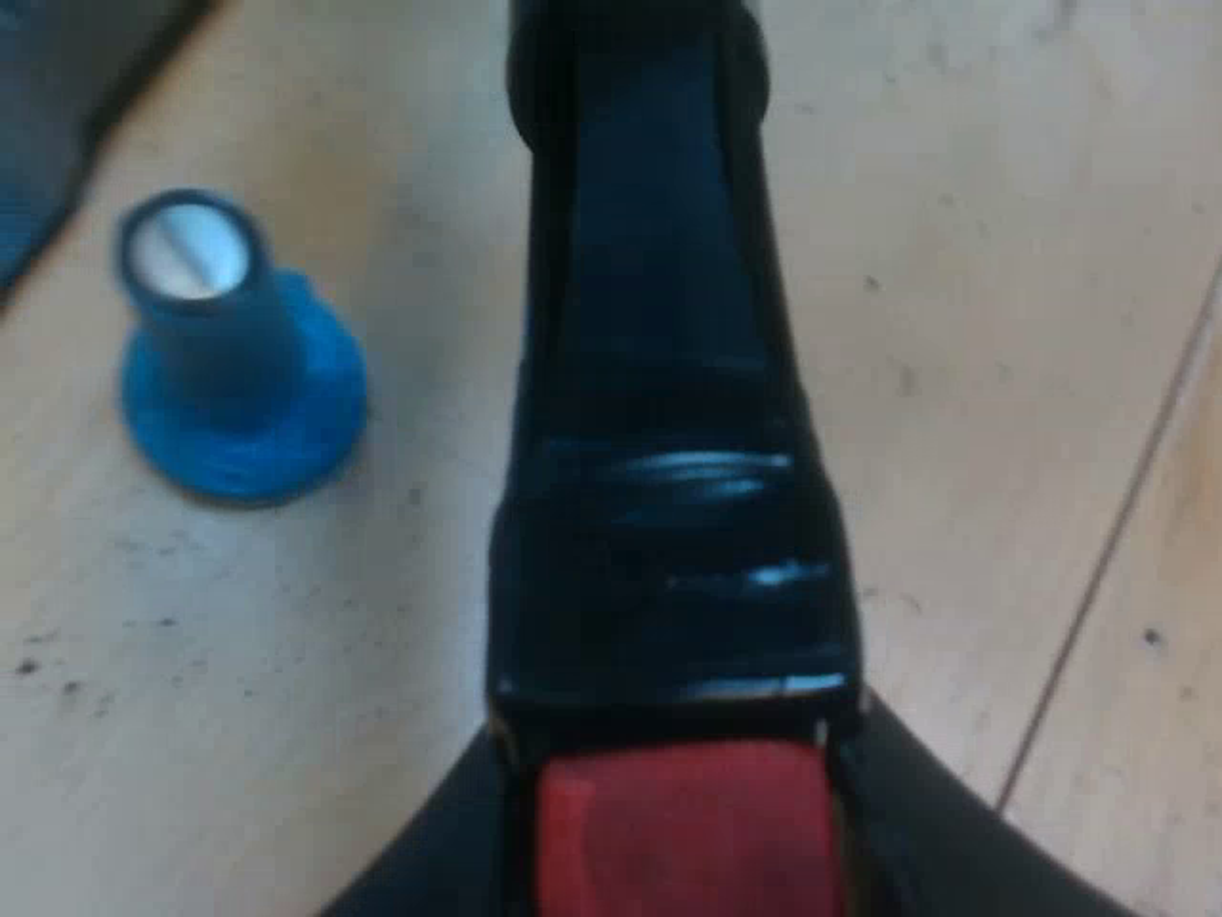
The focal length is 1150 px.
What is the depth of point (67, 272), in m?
0.26
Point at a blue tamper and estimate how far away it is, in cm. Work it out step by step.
Pixel: (243, 373)
Endpoints: (128, 349), (353, 340)
Size in the image = √((353 − 128)² + (349 − 340)²) = 225 px
True size ≈ 4.6 cm
Distance from the camera = focal length × true size / size in the image = 1150 × 4.6 / 225 = 23.5 cm
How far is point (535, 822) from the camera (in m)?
0.08
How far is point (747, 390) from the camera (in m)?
0.10
